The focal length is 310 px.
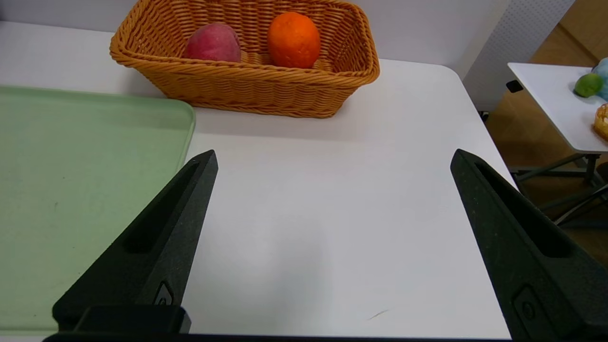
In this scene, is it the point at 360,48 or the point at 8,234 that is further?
the point at 360,48

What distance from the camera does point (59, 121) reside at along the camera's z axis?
357mm

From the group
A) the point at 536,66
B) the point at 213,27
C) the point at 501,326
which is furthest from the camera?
the point at 536,66

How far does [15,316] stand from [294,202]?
0.241m

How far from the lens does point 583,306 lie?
2.64 inches

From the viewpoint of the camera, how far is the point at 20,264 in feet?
0.838

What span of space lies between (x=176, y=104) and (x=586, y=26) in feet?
10.985

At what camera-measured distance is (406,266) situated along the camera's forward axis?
29.7 centimetres

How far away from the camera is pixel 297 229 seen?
1.012 ft

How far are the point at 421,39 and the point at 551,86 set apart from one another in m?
0.808

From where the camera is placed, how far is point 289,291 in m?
0.268

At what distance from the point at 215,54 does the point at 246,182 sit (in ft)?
0.509

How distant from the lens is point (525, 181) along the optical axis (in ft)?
4.863

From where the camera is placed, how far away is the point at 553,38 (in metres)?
2.615

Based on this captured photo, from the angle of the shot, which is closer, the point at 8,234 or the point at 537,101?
the point at 8,234

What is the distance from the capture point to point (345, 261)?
29.3 centimetres

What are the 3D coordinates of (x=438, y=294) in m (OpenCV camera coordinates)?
(0.121, 0.110, 0.282)

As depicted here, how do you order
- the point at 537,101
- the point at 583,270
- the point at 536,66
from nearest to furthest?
the point at 583,270 < the point at 537,101 < the point at 536,66

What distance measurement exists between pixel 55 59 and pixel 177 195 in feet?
1.594

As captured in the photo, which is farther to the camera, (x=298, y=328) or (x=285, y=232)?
(x=285, y=232)

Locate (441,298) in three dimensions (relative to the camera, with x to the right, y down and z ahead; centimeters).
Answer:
(12.3, 11.2, 28.1)

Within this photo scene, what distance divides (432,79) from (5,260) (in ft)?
1.879

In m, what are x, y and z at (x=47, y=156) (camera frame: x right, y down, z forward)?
(-0.276, -0.020, 0.326)
